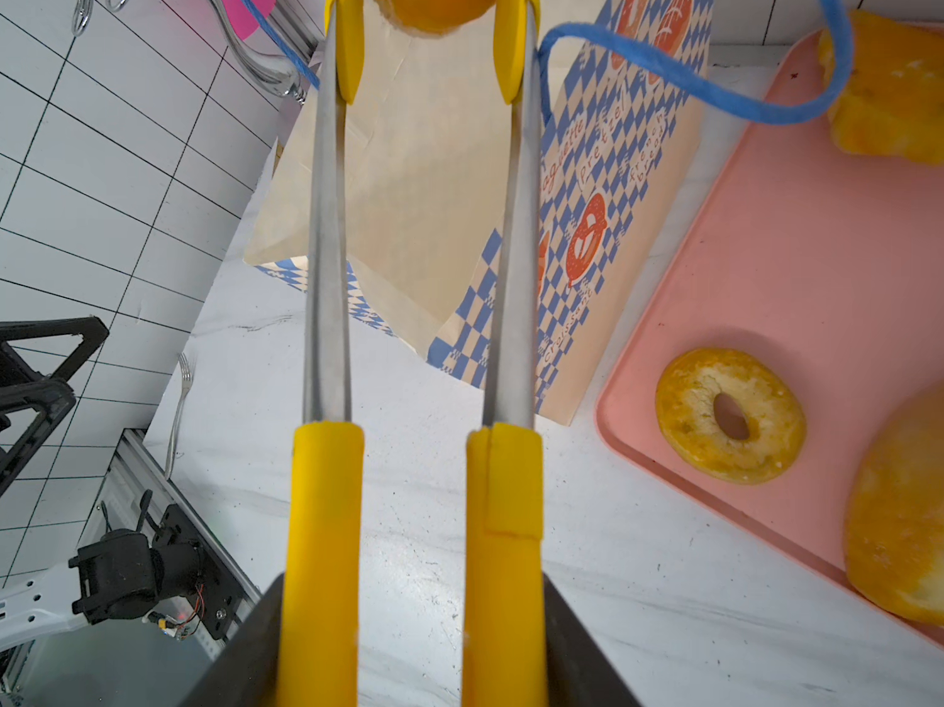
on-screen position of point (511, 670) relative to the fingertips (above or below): below
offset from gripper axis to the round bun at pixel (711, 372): right: 23 centimetres, down: 7 centimetres
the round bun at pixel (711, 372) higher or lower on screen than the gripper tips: higher
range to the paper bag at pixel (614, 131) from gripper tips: 25 centimetres
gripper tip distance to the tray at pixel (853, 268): 42 centimetres
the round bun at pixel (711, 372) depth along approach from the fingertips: 22 centimetres
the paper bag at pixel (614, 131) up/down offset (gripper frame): up: 9 centimetres
